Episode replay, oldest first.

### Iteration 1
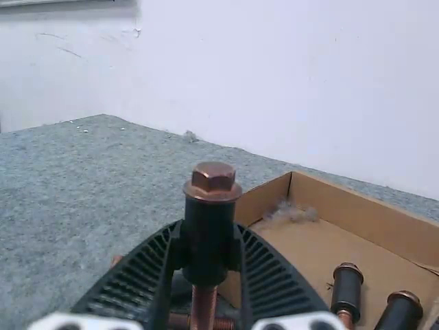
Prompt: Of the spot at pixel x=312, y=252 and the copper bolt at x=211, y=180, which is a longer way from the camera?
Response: The spot at pixel x=312, y=252

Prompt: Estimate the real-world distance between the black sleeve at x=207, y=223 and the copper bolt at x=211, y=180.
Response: 17 millimetres

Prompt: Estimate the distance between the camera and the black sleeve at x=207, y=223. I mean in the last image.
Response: 113 millimetres


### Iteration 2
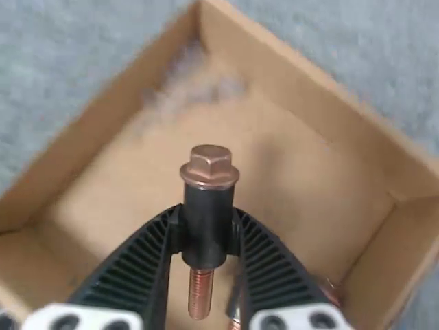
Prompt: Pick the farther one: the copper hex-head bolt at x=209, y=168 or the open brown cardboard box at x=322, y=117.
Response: The open brown cardboard box

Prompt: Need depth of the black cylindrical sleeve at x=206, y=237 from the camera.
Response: 119 millimetres

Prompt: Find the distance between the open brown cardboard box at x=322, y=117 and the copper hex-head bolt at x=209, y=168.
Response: 103 millimetres


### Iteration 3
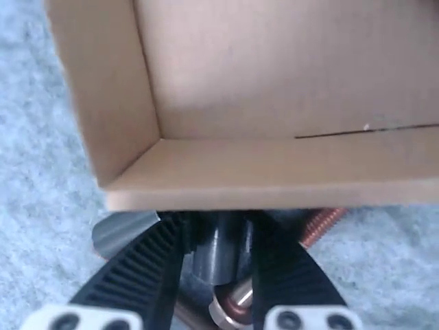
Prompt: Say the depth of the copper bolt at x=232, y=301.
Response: 146 millimetres

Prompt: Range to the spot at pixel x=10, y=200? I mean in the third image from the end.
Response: 351 millimetres

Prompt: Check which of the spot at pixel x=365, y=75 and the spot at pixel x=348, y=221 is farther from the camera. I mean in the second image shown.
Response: The spot at pixel x=365, y=75

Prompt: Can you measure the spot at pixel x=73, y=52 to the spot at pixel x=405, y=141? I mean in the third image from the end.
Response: 737 millimetres

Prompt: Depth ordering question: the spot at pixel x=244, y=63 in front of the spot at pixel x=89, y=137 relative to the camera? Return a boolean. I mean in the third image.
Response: False

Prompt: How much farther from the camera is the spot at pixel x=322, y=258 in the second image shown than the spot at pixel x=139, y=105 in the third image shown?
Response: 58 millimetres

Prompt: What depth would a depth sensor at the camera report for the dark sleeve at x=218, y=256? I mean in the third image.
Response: 128 millimetres

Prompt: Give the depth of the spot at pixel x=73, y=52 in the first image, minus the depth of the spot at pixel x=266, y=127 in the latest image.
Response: 621 millimetres

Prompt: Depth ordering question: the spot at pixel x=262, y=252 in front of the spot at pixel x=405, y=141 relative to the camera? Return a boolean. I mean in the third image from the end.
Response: True

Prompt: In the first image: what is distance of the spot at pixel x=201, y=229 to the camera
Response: 115 millimetres

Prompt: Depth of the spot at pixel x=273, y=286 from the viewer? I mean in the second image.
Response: 89 millimetres

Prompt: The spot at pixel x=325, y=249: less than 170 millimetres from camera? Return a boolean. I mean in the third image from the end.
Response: False

